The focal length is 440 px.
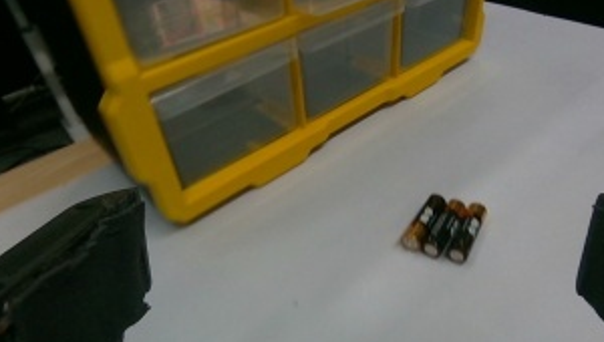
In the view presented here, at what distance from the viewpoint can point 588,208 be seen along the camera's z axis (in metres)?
0.309

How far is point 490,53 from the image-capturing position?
1.667ft

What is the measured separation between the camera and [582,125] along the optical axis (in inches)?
15.19

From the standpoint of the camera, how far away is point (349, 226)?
0.317 meters

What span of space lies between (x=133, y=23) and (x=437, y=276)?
0.238 m

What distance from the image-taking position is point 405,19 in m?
0.407

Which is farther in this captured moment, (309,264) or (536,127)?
(536,127)

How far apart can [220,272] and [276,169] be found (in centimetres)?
10.3

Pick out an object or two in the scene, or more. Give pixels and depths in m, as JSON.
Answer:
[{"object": "board", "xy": [522, 336], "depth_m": 0.238}]

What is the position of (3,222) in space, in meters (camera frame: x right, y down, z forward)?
(-0.234, 0.041, 0.350)

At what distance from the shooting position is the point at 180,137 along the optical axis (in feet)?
1.000

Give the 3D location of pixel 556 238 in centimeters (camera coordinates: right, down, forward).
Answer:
(17.6, 4.6, 29.0)

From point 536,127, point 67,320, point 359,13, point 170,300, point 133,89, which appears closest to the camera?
point 67,320

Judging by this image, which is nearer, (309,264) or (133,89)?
(133,89)

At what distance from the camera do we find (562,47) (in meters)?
0.507

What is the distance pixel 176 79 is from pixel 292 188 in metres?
0.126

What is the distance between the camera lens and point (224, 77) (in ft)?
0.979

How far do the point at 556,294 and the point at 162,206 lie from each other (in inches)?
10.39
